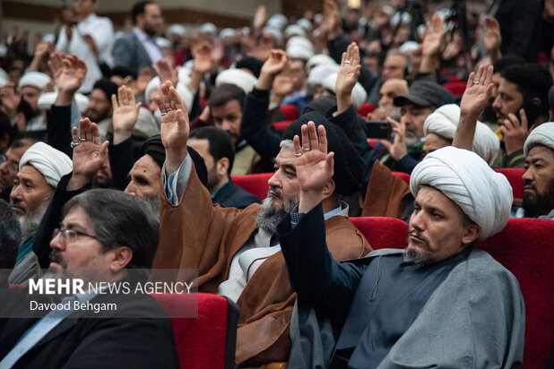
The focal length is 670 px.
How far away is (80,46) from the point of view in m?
7.22

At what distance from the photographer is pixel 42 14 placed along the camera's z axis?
44.5 feet

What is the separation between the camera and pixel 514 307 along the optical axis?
1.94m

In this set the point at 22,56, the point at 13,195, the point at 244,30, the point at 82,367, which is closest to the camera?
the point at 82,367

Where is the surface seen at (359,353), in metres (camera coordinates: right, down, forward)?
(0.25, 0.52, 2.04)

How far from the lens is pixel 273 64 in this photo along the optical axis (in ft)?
13.0

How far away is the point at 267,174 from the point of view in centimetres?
356

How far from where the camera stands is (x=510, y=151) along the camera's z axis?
3568mm

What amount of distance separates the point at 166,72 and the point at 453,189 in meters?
3.04

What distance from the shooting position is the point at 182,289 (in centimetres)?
253

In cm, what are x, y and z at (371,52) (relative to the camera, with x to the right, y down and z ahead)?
(111, -155, 784)

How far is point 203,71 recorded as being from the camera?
5.21 metres

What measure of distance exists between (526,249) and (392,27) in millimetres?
8100

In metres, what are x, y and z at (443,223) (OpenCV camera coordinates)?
(0.53, 0.12, 2.12)

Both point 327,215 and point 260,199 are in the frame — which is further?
point 260,199

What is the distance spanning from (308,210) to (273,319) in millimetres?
406

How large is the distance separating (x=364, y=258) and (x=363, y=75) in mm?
4188

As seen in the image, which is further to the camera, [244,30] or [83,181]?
[244,30]

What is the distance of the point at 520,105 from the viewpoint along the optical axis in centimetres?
393

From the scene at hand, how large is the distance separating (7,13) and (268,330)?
12673 millimetres

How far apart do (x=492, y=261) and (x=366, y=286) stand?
1.36 feet

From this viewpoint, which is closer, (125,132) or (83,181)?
(83,181)

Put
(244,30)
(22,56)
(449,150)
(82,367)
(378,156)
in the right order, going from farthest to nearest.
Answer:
(244,30), (22,56), (378,156), (449,150), (82,367)
